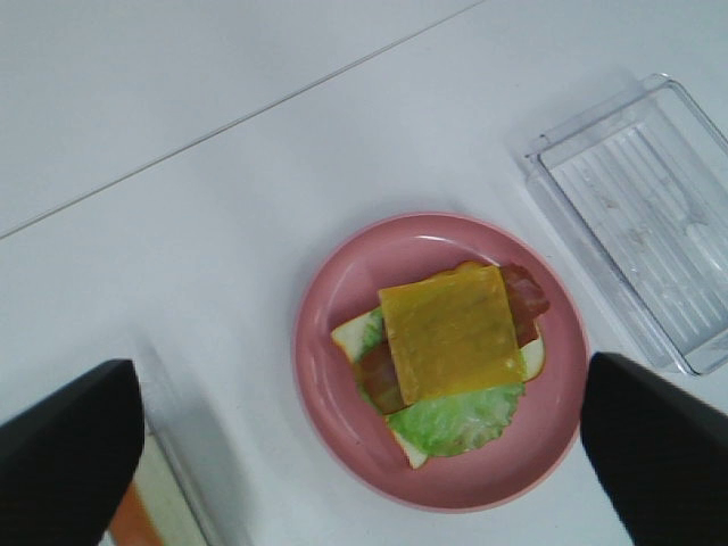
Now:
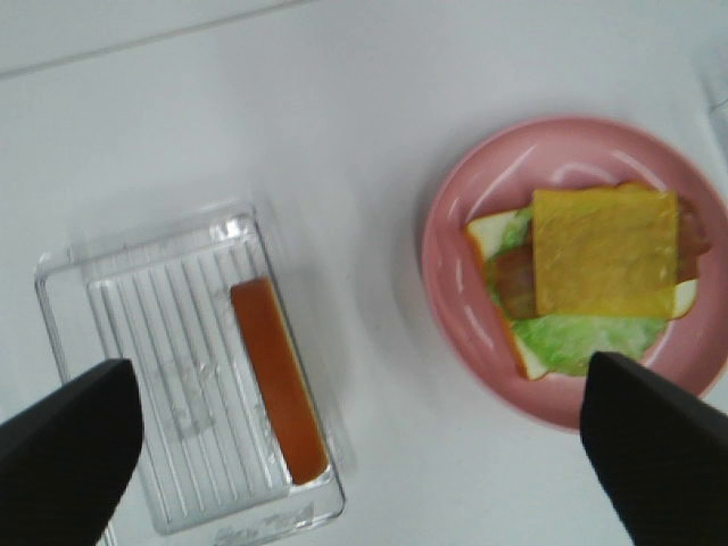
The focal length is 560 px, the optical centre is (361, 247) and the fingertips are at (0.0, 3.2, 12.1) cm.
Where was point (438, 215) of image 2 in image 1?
[305, 330]
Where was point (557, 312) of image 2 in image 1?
[422, 398]
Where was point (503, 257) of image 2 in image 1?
[365, 357]
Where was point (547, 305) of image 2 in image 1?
[412, 394]
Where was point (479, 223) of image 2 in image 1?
[341, 330]
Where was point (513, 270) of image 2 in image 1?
[376, 367]
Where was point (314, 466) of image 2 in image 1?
out of view
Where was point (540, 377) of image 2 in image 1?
[423, 464]
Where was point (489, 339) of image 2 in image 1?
[374, 437]
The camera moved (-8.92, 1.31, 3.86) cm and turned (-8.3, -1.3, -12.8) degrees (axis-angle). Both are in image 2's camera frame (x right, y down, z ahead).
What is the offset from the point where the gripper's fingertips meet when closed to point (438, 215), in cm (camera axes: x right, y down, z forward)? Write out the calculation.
Match in image 1: (305, 330)
Lens distortion: small
Without the rotation = (305, 330) rotated by (8.3, 1.3, 12.8) degrees = (310, 236)
Shift in x = 310 − 438 = -128 px
Pixels from centre = 310 − 361 = -51 px
Depth = (focal length × move right − pixels from centre × move ahead) ÷ shift = (560 × (-8.92) − (-51) × 3.86) ÷ (-128) = (-4995.2 − (-196.86)) ÷ (-128) = -4798.34 ÷ (-128) = 37.5 cm
Right of the camera = (x − centre x) × depth ÷ focal length = (438 − 361) × 37.5 ÷ 560 = 5.2 cm
Down from the camera = (y − centre y) × depth ÷ focal length = (215 − 247) × 37.5 ÷ 560 = -2.1 cm
Offset = (right, down, depth) − fingertips = (5.2, -2.1, 37.5) − (0.0, 3.2, 12.1) = (5.2, -5.3, 25.4) cm
If I closed now, would that point be between the fingertips? no
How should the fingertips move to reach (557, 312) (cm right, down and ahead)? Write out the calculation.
Match in image 1: (422, 398)
Lens distortion: small
Without the rotation = (422, 398) rotated by (8.3, 1.3, 12.8) degrees = (408, 325)
Shift in x = 408 − 557 = -149 px
Pixels from centre = 408 − 361 = 47 px
Depth = (focal length × move right − pixels from centre × move ahead) ÷ shift = (560 × (-8.92) − 47 × 3.86) ÷ (-149) = (-4995.2 − 181.42) ÷ (-149) = -5176.62 ÷ (-149) = 34.7 cm
Right of the camera = (x − centre x) × depth ÷ focal length = (557 − 361) × 34.7 ÷ 560 = 12.1 cm
Down from the camera = (y − centre y) × depth ÷ focal length = (312 − 247) × 34.7 ÷ 560 = 4.0 cm
Offset = (right, down, depth) − fingertips = (12.1, 4.0, 34.7) − (0.0, 3.2, 12.1) = (12.1, 0.8, 22.6) cm
If I closed now, would that point be between the fingertips? no
